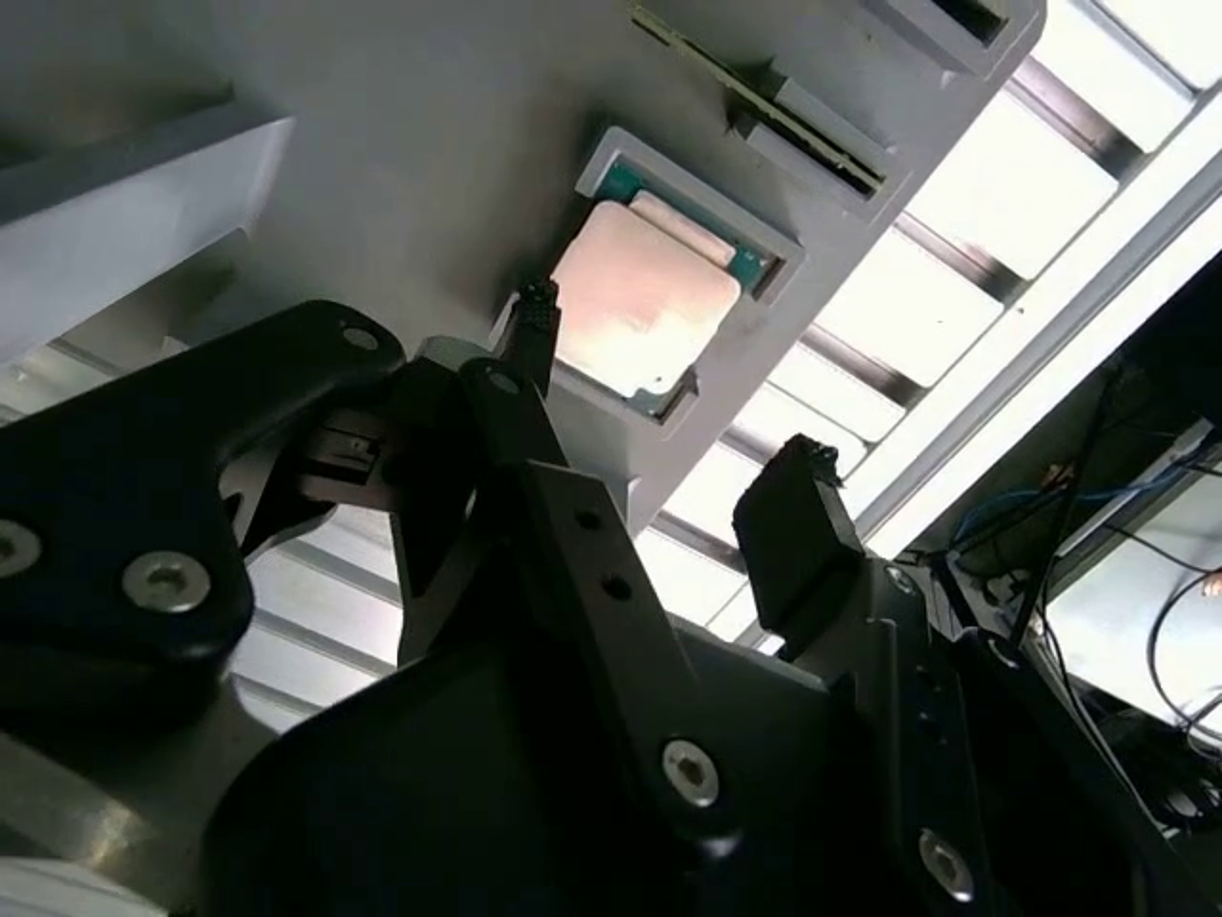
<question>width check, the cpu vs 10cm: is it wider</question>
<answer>No.</answer>
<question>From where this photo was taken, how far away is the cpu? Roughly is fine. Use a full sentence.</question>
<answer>The estimated depth of the cpu from the camera is 19cm.</answer>
